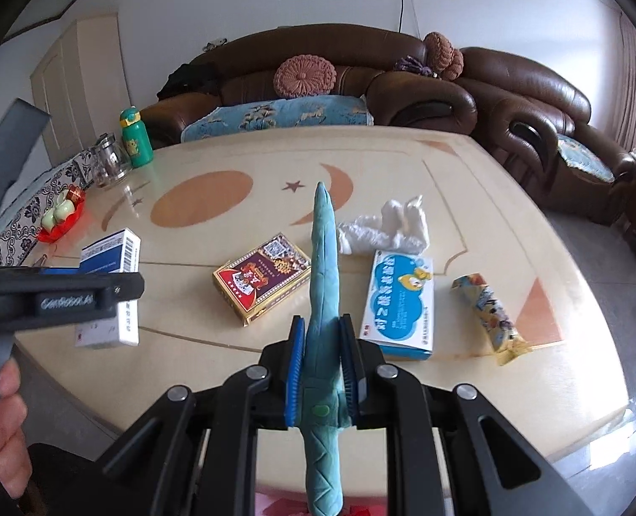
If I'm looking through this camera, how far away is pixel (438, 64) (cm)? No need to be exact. Maybe 116 cm.
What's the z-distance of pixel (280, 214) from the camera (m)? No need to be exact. Somewhere near 0.37 m.
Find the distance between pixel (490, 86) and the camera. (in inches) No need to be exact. About 39 in.
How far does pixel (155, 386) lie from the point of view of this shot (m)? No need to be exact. About 0.19 m from the camera.
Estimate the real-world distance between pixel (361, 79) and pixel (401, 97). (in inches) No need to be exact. The distance is about 20 in.
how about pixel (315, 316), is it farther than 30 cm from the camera No.
